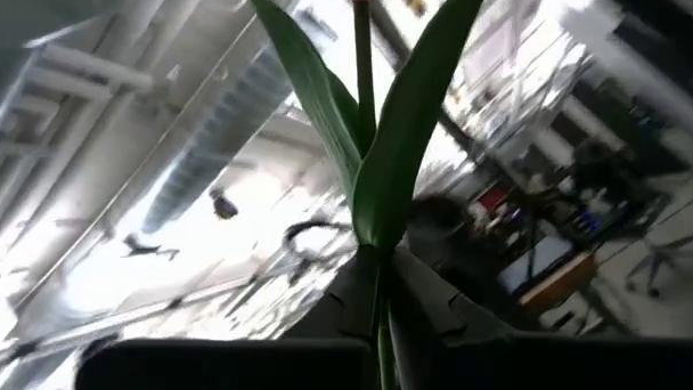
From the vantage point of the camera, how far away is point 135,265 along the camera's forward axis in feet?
10.464

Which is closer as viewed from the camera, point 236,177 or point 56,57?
point 56,57

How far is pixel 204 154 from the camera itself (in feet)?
8.704

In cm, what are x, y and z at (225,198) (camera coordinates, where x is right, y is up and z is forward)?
(-121.2, -4.1, 370.2)

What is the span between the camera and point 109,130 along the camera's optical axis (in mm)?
2357

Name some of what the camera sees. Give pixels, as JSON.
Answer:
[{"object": "leaves", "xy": [405, 141]}]

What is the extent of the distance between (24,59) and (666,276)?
409.0 cm

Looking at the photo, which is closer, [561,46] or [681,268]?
[681,268]

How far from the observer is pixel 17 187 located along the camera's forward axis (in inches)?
87.69

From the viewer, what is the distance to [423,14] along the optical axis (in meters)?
3.024

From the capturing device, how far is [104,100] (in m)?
2.175

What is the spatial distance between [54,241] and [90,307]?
0.727 meters

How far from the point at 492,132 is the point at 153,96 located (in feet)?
11.611

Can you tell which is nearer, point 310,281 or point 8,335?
point 8,335

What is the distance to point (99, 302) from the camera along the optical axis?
10.508 ft

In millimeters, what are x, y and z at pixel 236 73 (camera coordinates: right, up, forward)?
(-688, 759, 2326)

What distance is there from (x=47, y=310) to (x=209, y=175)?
5.708ft

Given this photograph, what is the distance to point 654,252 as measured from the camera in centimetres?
288.0
